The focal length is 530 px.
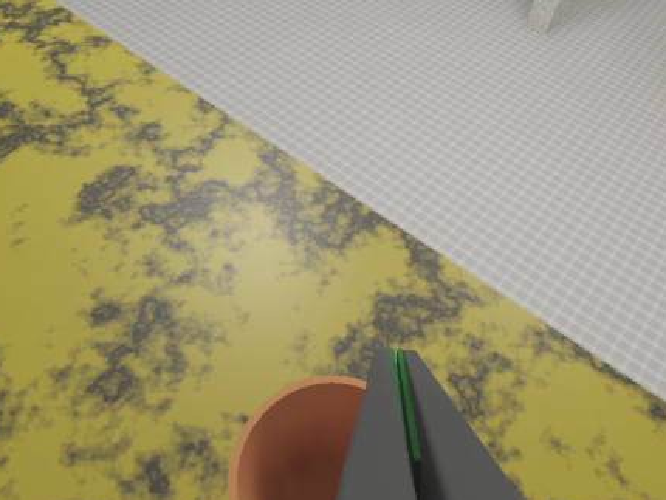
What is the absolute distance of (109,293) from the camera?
0.312 metres

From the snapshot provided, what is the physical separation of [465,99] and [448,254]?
2.288 feet

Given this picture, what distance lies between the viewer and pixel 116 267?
1.059 ft

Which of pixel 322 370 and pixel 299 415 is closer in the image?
pixel 299 415

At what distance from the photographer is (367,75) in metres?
1.903

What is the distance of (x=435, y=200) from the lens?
155.4cm

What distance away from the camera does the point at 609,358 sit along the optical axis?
4.169ft

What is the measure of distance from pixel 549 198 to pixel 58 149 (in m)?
1.474

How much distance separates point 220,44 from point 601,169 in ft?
4.608

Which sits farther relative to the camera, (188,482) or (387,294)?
(387,294)

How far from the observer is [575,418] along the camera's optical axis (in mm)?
279

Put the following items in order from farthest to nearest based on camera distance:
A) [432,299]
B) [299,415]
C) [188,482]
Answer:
[432,299]
[188,482]
[299,415]

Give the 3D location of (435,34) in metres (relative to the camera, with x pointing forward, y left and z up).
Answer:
(2.086, -0.411, 0.856)

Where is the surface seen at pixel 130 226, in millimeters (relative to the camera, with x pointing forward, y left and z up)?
(341, 128, 15)

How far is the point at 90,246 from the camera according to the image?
0.331 metres

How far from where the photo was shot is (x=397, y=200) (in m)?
1.546

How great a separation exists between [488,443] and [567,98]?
190.6 cm
